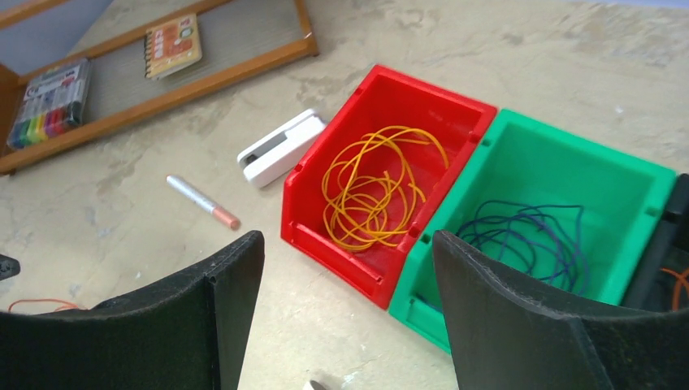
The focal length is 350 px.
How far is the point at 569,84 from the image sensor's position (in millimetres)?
360

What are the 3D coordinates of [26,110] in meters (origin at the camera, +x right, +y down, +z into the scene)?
(-0.475, -0.133, 0.510)

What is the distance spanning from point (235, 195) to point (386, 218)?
179mm

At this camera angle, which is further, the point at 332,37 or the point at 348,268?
the point at 332,37

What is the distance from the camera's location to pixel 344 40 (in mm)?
461

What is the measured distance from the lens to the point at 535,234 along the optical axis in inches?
11.97

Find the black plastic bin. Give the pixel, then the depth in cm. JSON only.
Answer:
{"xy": [668, 236], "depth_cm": 21.3}

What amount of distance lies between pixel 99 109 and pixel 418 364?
53.6 cm

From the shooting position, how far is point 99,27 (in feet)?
2.038

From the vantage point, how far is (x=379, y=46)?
17.43 inches

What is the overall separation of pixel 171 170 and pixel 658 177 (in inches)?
18.75

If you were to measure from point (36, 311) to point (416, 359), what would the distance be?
43.1cm

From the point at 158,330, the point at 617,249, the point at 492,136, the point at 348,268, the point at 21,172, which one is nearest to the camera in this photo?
the point at 158,330

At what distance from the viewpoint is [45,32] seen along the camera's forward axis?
59.7cm

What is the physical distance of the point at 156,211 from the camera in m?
0.419

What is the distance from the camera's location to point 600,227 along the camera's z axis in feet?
0.920

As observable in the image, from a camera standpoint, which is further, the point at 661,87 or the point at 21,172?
the point at 21,172

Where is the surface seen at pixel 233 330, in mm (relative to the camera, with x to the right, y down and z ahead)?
(-37, 40, 110)
